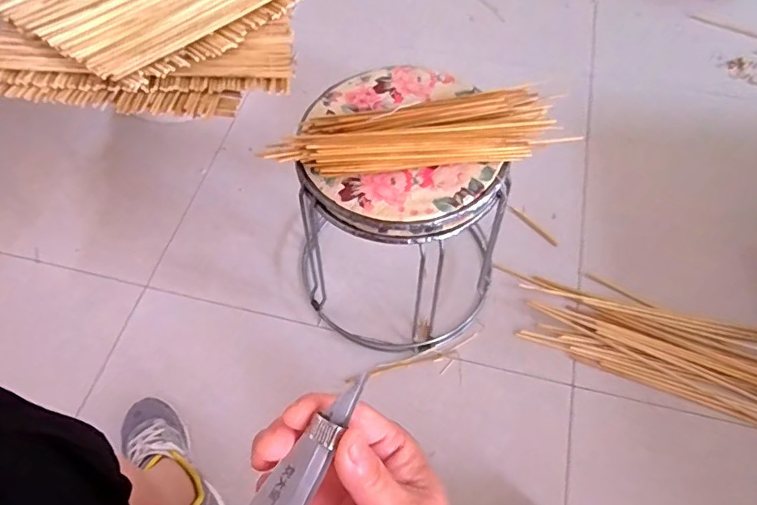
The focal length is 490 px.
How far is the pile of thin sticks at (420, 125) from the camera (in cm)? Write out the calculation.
Opposite edges: (263, 158), (553, 119)
Real span ≈ 37.8 cm
Span in the image = √((553 − 263)² + (158 − 119)²) = 293 px
Distance from the camera = focal length × real span / span in the image = 490 × 37.8 / 293 = 63.2 cm
